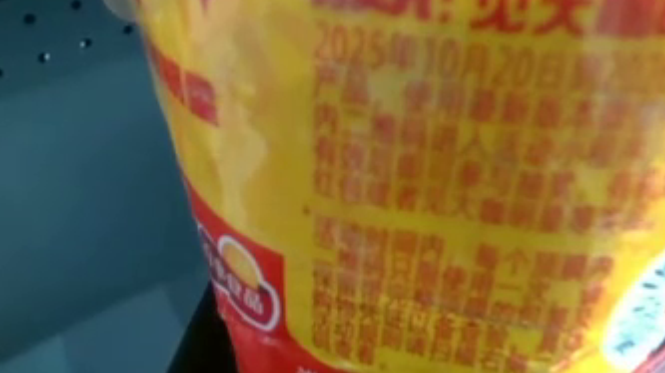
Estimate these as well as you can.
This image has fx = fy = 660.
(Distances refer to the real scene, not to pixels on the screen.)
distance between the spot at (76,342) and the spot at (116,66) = 0.16 m
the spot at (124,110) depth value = 0.35 m
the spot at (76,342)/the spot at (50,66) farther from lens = the spot at (50,66)
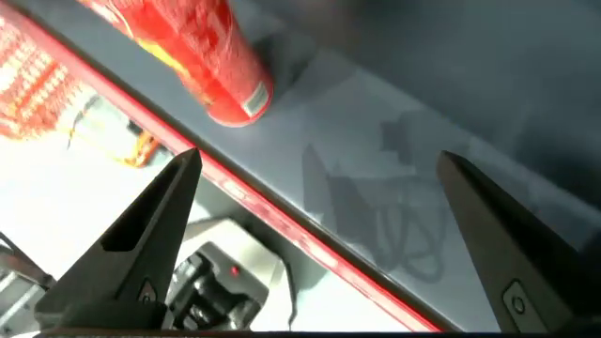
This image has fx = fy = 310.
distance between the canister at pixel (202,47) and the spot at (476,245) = 0.17 m
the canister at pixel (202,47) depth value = 0.18 m
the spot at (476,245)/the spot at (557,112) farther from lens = the spot at (557,112)
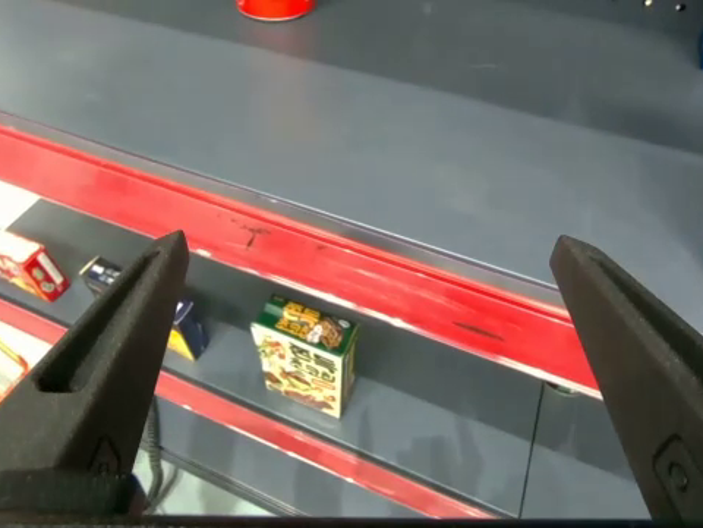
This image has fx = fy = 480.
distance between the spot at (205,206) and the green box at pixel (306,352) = 0.28 m
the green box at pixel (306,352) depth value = 0.54 m
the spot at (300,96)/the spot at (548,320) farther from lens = the spot at (300,96)
